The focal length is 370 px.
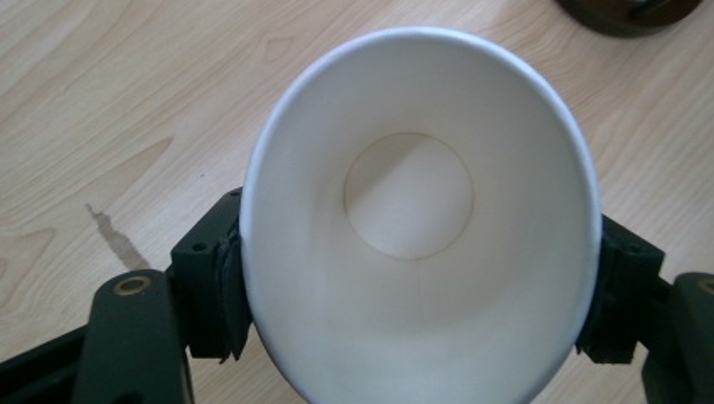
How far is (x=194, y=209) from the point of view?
0.19 m

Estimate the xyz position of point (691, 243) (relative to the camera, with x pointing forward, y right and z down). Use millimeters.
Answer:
(211, 194, 24)

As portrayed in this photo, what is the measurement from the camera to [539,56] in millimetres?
214

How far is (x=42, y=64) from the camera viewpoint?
7.33 inches

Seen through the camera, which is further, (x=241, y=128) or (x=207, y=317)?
(x=241, y=128)

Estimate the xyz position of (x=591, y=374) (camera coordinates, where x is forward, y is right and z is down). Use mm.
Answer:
(198, 128, 94)

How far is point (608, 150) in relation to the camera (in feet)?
0.69

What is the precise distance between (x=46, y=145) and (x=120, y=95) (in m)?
0.04

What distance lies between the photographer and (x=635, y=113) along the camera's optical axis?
21.6cm

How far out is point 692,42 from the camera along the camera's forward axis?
0.737 feet

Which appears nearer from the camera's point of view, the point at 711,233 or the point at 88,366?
the point at 88,366

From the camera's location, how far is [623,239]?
73 millimetres

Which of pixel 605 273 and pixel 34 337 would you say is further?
pixel 34 337

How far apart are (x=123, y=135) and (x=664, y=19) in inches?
12.16

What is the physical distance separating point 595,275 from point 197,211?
0.17 meters

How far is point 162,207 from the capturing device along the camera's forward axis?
0.18m
